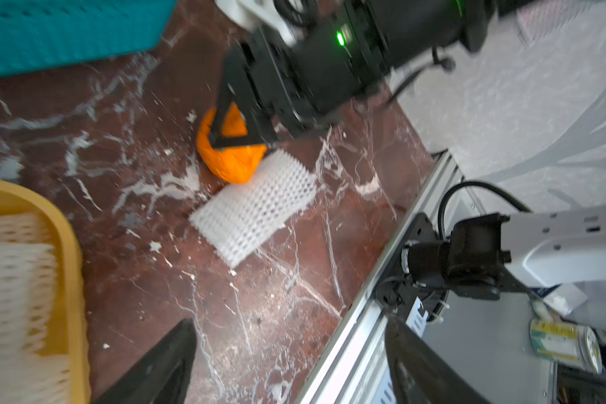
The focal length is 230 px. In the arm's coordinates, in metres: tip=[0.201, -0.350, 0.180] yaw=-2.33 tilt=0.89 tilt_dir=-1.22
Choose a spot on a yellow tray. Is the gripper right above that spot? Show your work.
Yellow tray: at (67, 330)
Spot straight below the gripper: (210, 298)
Gap right in the image ≈ -0.095 m
Gap up in the image ≈ -0.009 m
Image right, in the arm's axes = (cos(yaw), sin(yaw)) = (cos(-2.33), sin(-2.33)) = (-0.688, -0.725)
Image up, in the arm's axes = (-sin(yaw), cos(yaw)) = (0.725, -0.688)
Move = gap right · image right + gap up · image up = -0.095 · (-0.688, -0.725) + (-0.009) · (0.725, -0.688) = (0.059, 0.075) m
Goal = tip + move = (0.201, -0.350) + (0.059, 0.075) = (0.260, -0.275) m
Distance to move = √(0.059² + 0.075²) = 0.095 m
Lined up (within 0.02 m)? 0.095 ≥ 0.02, so no
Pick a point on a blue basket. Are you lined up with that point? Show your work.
Blue basket: at (24, 35)
Spot straight below the gripper: (210, 298)
Gap right in the image ≈ -0.162 m
Gap up in the image ≈ 0.181 m
Image right, in the arm's axes = (cos(yaw), sin(yaw)) = (cos(-2.33), sin(-2.33)) = (-0.688, -0.725)
Image up, in the arm's axes = (-sin(yaw), cos(yaw)) = (0.725, -0.688)
Move = gap right · image right + gap up · image up = -0.162 · (-0.688, -0.725) + 0.181 · (0.725, -0.688) = (0.243, -0.007) m
Goal = tip + move = (0.201, -0.350) + (0.243, -0.007) = (0.444, -0.357) m
Distance to move = √(0.243² + (-0.007)²) = 0.243 m
Lined up (within 0.02 m)? 0.243 ≥ 0.02, so no
